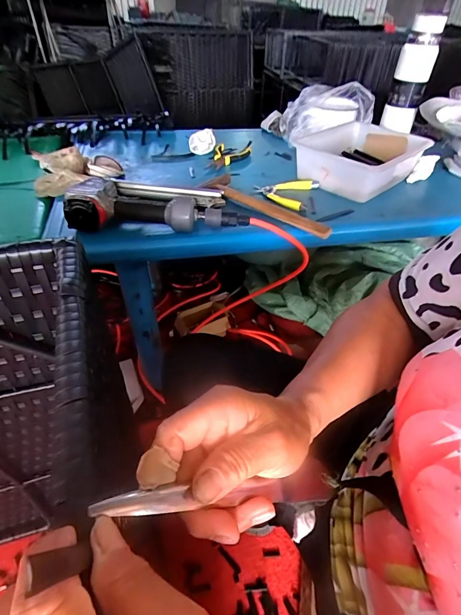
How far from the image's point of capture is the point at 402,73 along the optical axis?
84.5cm

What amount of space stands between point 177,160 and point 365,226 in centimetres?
45.1

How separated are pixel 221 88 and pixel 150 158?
56.15 inches

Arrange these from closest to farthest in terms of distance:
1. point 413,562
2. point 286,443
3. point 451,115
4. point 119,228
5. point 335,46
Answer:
1. point 286,443
2. point 413,562
3. point 119,228
4. point 451,115
5. point 335,46

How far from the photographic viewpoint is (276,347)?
106.1 centimetres

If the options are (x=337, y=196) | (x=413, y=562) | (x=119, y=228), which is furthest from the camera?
(x=337, y=196)

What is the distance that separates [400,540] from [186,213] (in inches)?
18.93

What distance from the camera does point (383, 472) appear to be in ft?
0.919

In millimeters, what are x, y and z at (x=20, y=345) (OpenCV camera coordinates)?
(-219, 40, 364)

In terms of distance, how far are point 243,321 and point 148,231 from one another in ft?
2.097

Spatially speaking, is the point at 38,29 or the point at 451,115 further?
the point at 38,29

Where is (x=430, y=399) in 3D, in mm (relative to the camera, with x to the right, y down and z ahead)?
(127, 58, 221)

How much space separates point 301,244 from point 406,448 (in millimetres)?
437

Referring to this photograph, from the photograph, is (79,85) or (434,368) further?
(79,85)

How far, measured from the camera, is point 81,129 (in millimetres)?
887

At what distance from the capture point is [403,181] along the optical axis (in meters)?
0.779

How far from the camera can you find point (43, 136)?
0.887m

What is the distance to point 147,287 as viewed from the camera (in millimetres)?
680

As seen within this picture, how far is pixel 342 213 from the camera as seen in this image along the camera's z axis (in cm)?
65.4

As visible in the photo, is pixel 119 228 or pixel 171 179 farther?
pixel 171 179

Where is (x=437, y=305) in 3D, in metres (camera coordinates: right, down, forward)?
(0.166, -0.002, 0.279)

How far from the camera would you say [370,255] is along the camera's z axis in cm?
113.1

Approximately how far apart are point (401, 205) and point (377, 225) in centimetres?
13.8
